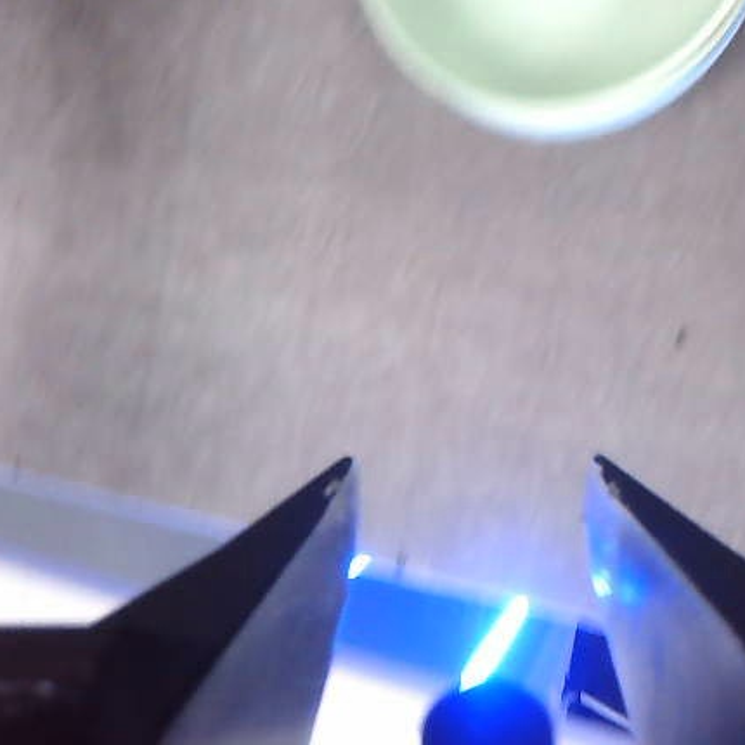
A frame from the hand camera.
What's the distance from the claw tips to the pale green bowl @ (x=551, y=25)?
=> 265 millimeters.
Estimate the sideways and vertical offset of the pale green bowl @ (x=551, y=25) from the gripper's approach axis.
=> Right by 32 millimeters; up by 71 millimeters.
